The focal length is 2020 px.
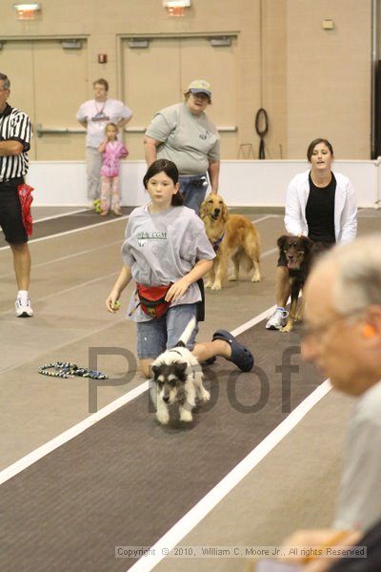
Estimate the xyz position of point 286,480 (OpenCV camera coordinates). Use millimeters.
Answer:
(406, 826, 8555)

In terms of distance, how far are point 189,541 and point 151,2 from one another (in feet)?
93.6

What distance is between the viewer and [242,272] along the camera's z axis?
62.6 feet

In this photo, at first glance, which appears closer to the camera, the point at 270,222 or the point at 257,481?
the point at 257,481

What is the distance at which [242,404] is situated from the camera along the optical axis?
1074cm

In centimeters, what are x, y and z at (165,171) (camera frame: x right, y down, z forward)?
(-14, -62, 1081)

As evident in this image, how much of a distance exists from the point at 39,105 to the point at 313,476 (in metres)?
28.9

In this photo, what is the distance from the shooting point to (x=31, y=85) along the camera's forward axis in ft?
121

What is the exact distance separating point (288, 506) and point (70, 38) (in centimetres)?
2870

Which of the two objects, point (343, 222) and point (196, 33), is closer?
point (343, 222)

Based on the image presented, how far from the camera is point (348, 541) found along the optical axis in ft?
11.2

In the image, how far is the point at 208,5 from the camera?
3495 centimetres

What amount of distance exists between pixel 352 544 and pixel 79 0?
108ft

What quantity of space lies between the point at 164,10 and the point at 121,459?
26.6m

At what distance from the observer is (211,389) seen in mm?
11249

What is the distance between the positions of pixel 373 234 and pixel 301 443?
581cm

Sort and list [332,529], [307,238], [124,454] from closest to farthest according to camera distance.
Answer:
[332,529] → [124,454] → [307,238]

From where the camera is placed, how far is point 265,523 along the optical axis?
7691 millimetres

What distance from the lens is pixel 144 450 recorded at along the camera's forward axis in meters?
9.39

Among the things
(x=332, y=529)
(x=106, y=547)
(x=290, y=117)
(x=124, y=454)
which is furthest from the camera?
(x=290, y=117)

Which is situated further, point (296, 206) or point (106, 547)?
point (296, 206)

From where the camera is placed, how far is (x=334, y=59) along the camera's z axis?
106ft

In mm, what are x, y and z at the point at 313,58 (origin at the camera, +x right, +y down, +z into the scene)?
(1985, -3655, 32450)
